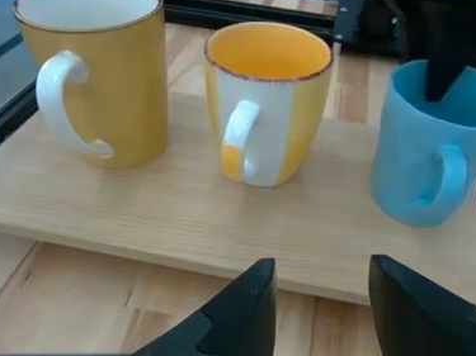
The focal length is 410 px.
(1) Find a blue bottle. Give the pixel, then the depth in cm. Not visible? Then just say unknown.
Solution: unknown
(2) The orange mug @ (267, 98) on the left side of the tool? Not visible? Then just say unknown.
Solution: yes
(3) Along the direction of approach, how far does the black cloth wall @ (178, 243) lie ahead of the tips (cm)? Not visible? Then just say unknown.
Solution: unknown
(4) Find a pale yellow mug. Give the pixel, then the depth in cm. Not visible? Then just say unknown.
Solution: (102, 72), 26.2 cm
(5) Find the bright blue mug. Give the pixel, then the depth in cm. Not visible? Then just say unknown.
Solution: (438, 142), 26.3 cm
